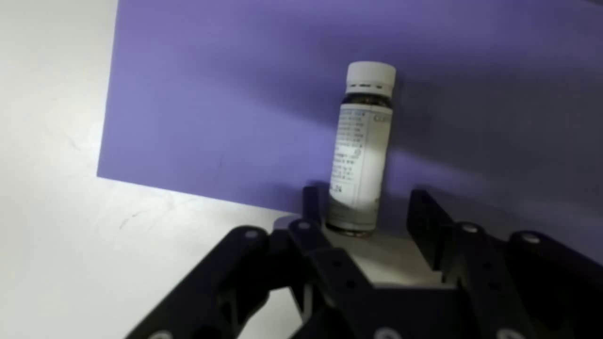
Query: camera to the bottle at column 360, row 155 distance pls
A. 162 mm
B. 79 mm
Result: A.
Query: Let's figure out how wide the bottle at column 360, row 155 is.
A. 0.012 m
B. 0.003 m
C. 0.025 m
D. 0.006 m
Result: C.
